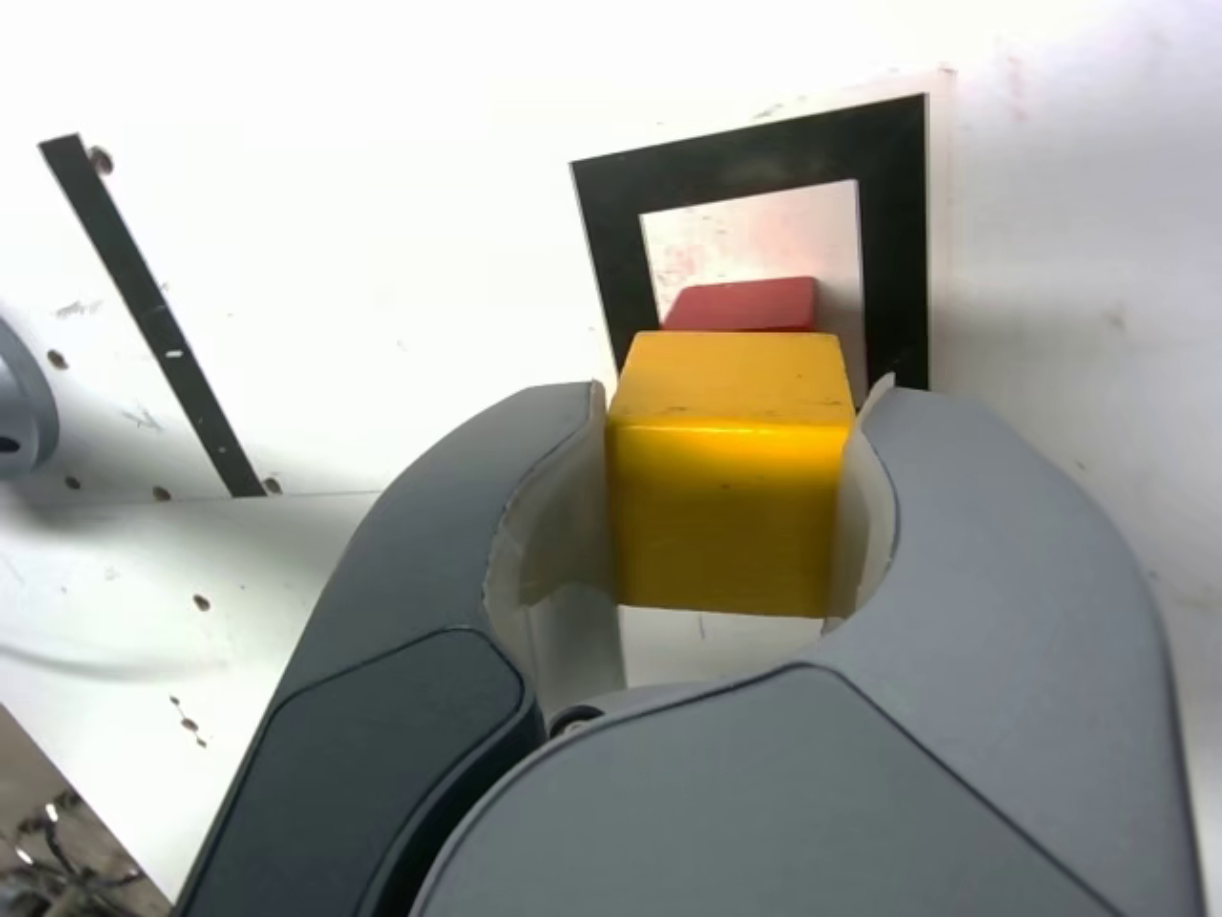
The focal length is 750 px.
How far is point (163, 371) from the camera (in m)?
0.302
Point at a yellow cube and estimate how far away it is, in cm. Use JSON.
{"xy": [728, 425], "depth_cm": 11.3}
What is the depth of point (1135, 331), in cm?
20.6
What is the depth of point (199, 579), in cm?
36.7
